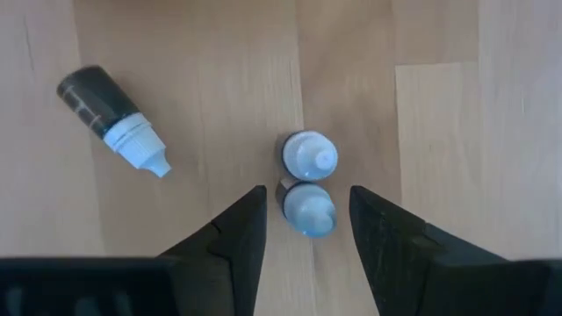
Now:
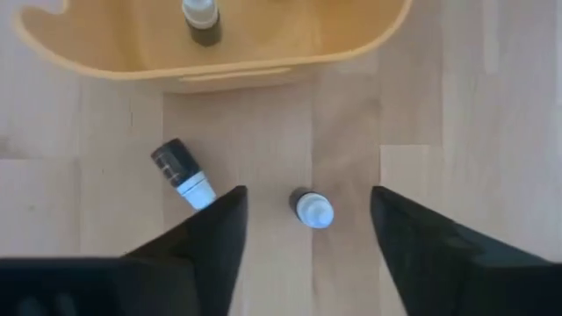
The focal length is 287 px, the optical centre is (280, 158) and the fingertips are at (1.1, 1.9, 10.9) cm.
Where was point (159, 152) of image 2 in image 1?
[67, 85]
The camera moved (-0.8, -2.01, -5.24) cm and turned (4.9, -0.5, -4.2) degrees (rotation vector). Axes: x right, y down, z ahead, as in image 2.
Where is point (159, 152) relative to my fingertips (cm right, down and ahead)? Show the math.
Match in image 1: (67, 85)
Lens distortion: small
Without the rotation = (67, 85) rotated by (-4.9, 0.5, 4.2) degrees = (80, 96)
Disparity in x = 80 - 159 = -79 px
Pixels from centre = 80 - 280 = -200 px
Depth = (focal length * move right - pixels from centre * move ahead) / disparity = (287 * (-0.8) - (-200) * (-5.24)) / (-79) = (-229.6 - 1048) / (-79) = -1277.6 / (-79) = 16.2 cm
Right of the camera = (x - centre x) * depth / focal length = (159 - 280) * 16.2 / 287 = -6.8 cm
Down from the camera = (y - centre y) * depth / focal length = (152 - 158) * 16.2 / 287 = -0.3 cm
Offset = (right, down, depth) - fingertips = (-6.8, -0.3, 16.2) - (1.1, 1.9, 10.9) = (-7.9, -2.2, 5.3) cm
Between the fingers? no
